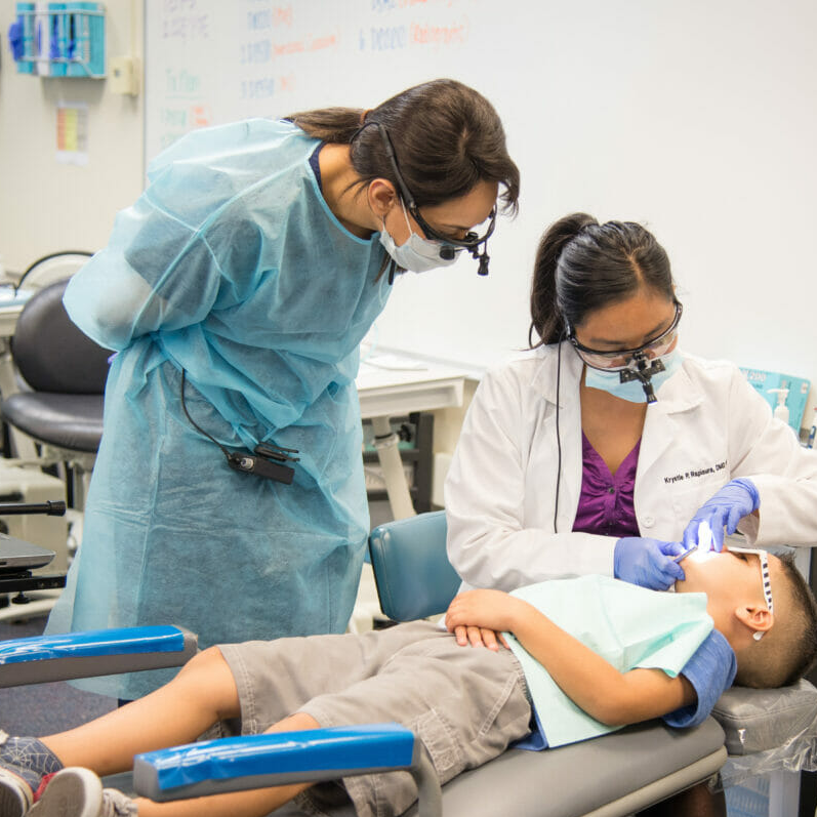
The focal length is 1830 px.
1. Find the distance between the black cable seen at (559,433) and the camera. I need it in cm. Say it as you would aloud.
Two hundred sixty-seven centimetres
